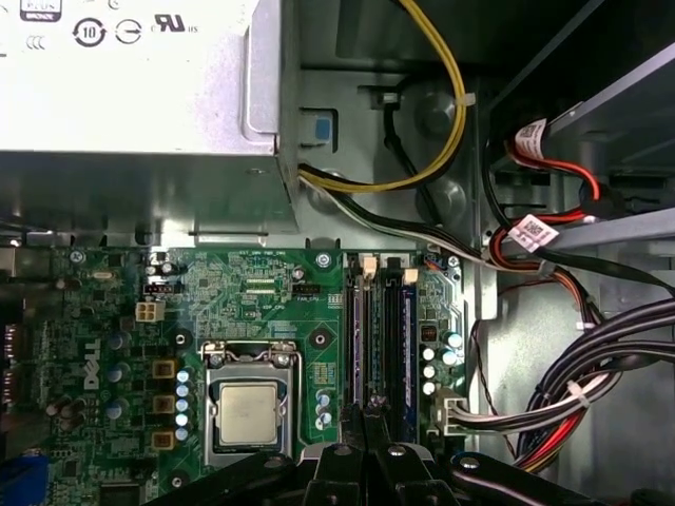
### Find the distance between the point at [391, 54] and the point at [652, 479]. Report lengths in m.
~0.298 m

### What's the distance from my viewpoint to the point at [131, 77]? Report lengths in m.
~0.090 m

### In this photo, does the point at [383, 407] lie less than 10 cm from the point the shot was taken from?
no

